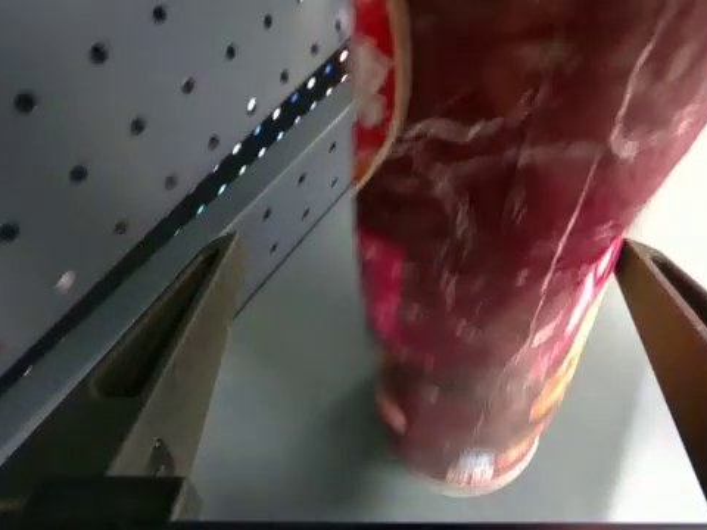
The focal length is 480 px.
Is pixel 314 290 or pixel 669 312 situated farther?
pixel 314 290

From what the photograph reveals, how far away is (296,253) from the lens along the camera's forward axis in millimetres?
242

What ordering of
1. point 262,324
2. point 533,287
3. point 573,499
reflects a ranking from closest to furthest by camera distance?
point 533,287 < point 573,499 < point 262,324

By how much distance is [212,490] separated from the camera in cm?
18.5

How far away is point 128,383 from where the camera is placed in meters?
0.086

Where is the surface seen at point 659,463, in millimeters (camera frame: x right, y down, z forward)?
(120, 78, 180)

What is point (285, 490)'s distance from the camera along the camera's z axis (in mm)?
184

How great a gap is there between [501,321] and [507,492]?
10.9 centimetres

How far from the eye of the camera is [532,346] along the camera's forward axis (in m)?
0.110

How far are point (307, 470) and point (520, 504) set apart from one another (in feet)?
0.269

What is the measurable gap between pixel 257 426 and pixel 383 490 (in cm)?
5.6

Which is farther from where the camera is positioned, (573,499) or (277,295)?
(277,295)

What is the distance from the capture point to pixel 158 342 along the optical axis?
93 mm

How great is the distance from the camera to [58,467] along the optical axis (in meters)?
0.068

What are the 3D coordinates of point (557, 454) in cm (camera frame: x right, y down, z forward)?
(8.1, 7.5, 18.5)

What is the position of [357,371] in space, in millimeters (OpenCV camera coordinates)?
(2, 47, 212)

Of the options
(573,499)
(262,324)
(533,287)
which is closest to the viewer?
(533,287)

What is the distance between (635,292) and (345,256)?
0.150 meters

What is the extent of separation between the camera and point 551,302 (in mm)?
99

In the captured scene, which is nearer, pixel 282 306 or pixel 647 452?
pixel 647 452

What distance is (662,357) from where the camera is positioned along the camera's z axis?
0.341 ft

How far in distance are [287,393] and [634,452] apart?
14.2cm

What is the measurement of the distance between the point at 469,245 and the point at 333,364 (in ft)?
0.442
